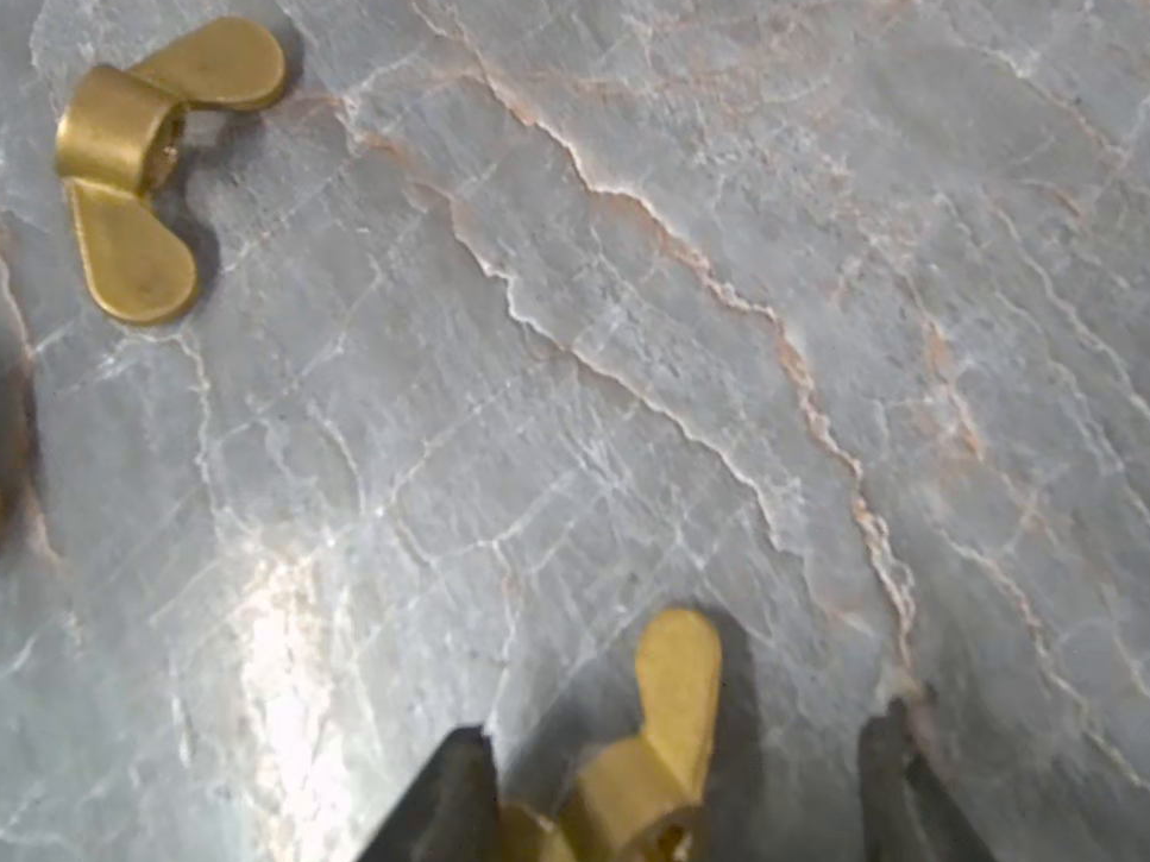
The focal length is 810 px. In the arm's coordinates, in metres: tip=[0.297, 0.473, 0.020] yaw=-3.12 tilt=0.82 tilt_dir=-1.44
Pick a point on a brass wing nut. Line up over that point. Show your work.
Brass wing nut: pixel (219, 64)
Going straight down, the gripper lands at: (654, 786)
Error right in the picture ≈ -0.072 m
Error up in the picture ≈ 0.097 m
Picture right, in the arm's axes = (cos(yaw), sin(yaw)) = (cos(-3.12), sin(-3.12)) = (-1.000, -0.022)
Picture up, in the arm's axes = (-sin(yaw), cos(yaw)) = (0.022, -1.000)
Move = error right × picture right + error up × picture up = -0.072 × (-1.000, -0.022) + 0.097 × (0.022, -1.000) = (0.074, -0.095) m
New position = tip + move = (0.297, 0.473) + (0.074, -0.095) = (0.371, 0.378) m
Distance to move = √(0.074² + (-0.095)²) = 0.120 m
Lined up before moving (within 0.02 m)? 0.120 ≥ 0.02, so no
